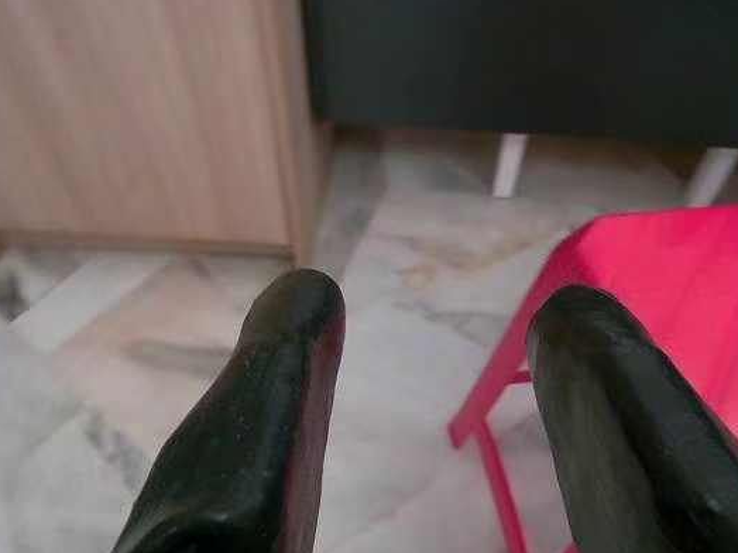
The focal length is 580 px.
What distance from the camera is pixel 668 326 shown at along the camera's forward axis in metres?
0.42

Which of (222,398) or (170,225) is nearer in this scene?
(222,398)

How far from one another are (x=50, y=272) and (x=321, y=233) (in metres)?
0.49

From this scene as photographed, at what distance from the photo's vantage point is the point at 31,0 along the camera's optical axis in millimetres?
700

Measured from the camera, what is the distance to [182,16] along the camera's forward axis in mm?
698

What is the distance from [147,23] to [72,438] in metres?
0.58

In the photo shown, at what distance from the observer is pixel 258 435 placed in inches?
2.40

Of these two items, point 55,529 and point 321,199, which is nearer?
point 55,529

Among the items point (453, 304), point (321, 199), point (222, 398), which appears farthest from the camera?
point (321, 199)

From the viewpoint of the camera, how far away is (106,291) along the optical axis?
1.02 metres

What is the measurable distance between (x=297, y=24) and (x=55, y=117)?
0.36 m

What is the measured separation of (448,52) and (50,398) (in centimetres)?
80.7

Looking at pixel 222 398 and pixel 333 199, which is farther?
pixel 333 199

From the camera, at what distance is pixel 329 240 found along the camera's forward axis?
1.11 metres

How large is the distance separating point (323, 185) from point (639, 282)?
781 mm

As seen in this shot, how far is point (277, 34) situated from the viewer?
29.07 inches

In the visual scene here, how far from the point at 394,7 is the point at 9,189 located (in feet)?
2.17

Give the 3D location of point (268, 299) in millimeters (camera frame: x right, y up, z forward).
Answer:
(-16, -4, 94)

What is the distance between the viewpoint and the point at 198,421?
2.54 inches

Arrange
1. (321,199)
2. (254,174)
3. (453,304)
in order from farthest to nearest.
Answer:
(321,199)
(453,304)
(254,174)

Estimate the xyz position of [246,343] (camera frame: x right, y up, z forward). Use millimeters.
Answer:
(-16, -9, 77)

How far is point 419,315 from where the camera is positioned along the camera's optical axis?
993 millimetres

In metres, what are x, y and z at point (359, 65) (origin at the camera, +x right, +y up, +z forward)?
(-0.014, 0.331, 0.913)
